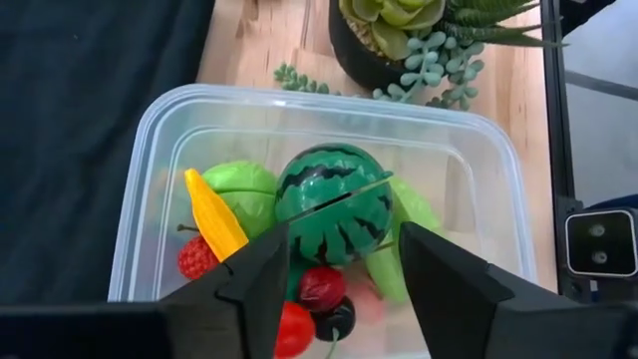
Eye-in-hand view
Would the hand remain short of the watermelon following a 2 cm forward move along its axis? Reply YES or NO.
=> YES
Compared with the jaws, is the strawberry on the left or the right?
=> From what I can see, left.
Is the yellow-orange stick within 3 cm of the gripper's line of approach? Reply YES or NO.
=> NO
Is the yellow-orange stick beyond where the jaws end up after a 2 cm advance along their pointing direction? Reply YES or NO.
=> YES
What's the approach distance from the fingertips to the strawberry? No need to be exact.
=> That'd be 4 cm.
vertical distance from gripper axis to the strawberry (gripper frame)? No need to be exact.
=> About 3 cm down.
